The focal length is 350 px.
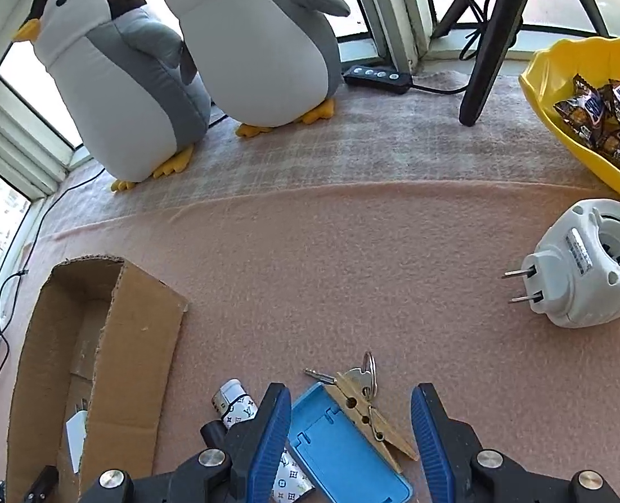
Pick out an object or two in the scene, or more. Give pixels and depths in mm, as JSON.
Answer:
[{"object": "pink-covered counter", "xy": [405, 261], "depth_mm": 196}, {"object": "light blue plastic case", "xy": [349, 466], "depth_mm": 145}, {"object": "patterned lighter", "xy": [238, 405], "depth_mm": 181}, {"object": "wooden clothespin", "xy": [377, 424], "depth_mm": 145}]

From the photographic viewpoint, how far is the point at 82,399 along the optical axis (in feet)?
0.81

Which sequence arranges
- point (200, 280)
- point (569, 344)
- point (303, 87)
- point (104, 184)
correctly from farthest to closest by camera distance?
point (104, 184)
point (303, 87)
point (200, 280)
point (569, 344)

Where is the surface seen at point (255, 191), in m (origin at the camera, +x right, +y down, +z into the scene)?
(-0.046, -0.051, 0.286)

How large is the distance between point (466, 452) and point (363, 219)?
17.0 centimetres

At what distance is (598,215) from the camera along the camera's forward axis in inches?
4.60

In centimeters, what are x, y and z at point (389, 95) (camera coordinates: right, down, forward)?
(6.8, -14.6, 29.1)

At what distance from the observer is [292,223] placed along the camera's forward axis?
0.807ft

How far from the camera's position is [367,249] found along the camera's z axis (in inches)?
8.29

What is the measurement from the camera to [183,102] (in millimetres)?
325

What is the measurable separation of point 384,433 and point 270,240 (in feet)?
0.50

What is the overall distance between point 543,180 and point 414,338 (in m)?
0.14

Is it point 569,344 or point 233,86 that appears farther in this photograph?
point 233,86

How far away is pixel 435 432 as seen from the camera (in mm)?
80

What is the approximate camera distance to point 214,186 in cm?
31.6

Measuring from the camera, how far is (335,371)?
179 mm

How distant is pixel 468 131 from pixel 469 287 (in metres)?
0.13

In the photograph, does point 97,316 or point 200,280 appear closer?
point 200,280
